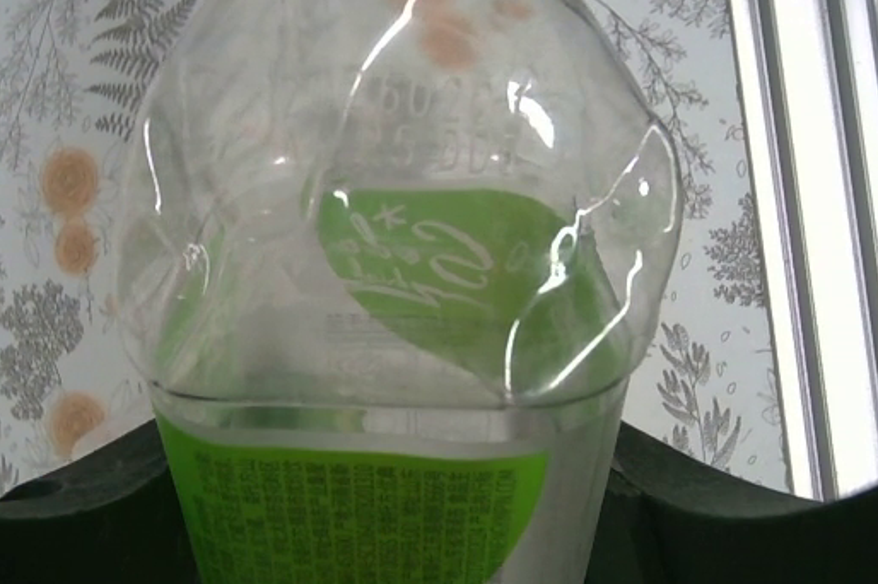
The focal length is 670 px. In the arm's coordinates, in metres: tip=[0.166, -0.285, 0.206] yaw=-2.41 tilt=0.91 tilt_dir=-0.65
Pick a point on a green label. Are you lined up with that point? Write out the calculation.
Green label: pixel (335, 554)
Going straight down, the gripper lands at: (489, 326)
Gap right in the image ≈ 0.014 m, ignoring height (the point only appears left of the landing spot because of the viewpoint)
Gap up in the image ≈ -0.010 m
Image right, in the arm's axes = (cos(yaw), sin(yaw)) = (cos(-2.41), sin(-2.41)) = (-0.744, -0.668)
Image up, in the arm's axes = (-sin(yaw), cos(yaw)) = (0.668, -0.744)
Move = gap right × image right + gap up × image up = 0.014 × (-0.744, -0.668) + (-0.010) × (0.668, -0.744) = (-0.017, -0.002) m
Target = tip + move = (0.166, -0.285) + (-0.017, -0.002) = (0.149, -0.287) m
Length of the move = √((-0.017)² + (-0.002)²) = 0.017 m
Lined up (within 0.02 m)? 0.017 < 0.02, so yes
